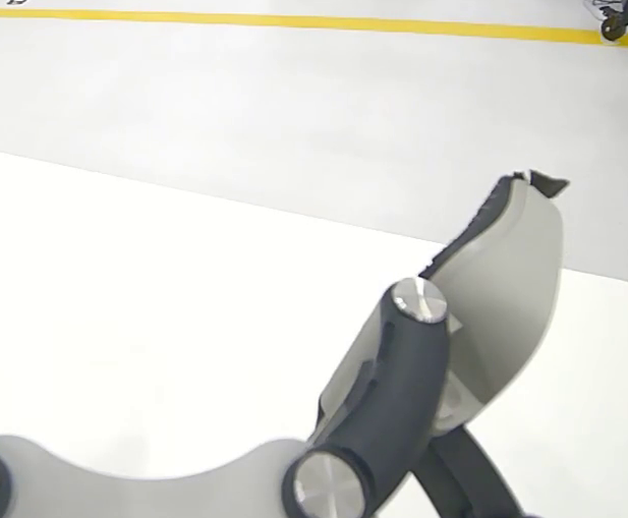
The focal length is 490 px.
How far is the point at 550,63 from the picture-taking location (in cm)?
167.9

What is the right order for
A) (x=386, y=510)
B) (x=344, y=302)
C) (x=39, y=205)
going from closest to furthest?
(x=386, y=510) → (x=344, y=302) → (x=39, y=205)

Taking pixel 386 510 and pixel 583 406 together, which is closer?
pixel 386 510

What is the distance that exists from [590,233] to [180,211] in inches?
42.45

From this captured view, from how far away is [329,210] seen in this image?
1.302 metres

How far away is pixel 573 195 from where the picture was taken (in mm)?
1339

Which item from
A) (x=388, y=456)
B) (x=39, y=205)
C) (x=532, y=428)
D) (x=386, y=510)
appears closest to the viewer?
(x=388, y=456)

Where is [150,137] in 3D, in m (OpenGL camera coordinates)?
(-0.511, 0.371, -1.459)

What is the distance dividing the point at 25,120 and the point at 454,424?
5.917 feet

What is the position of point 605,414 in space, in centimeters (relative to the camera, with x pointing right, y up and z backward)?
(18.9, -10.1, -39.8)

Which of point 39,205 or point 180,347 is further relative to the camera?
point 39,205

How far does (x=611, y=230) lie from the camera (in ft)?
4.192

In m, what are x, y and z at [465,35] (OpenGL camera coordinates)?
(0.543, 0.786, -1.793)

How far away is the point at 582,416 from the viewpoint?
397mm

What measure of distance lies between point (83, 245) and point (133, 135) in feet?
3.676

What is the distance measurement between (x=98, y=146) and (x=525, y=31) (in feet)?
5.037

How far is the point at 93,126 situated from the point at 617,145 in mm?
1514

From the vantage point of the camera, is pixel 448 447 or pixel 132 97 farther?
pixel 132 97

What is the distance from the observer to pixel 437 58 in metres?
1.705

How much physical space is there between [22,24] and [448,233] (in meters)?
2.039

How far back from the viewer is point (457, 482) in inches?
3.70

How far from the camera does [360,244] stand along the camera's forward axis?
1.553 ft

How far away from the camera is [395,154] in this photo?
1425 millimetres
